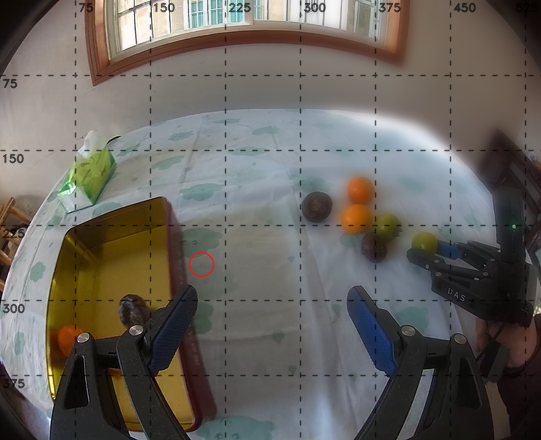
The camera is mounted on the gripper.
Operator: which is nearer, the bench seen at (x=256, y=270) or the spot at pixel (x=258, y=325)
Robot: The spot at pixel (x=258, y=325).
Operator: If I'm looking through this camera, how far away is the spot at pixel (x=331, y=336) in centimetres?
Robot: 16.7 cm.
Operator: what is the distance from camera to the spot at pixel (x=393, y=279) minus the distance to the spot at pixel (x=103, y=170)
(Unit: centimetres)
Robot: -9.6 cm.
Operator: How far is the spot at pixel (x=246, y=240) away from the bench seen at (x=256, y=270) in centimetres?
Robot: 4.2 cm.
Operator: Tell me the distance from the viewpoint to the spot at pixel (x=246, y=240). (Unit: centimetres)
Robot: 23.7 cm.
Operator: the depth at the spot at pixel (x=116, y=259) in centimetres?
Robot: 21.2 cm.
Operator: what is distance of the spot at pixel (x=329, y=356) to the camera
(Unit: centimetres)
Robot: 15.4 cm.
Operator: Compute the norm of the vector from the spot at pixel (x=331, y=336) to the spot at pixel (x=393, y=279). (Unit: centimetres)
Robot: 9.9 cm.
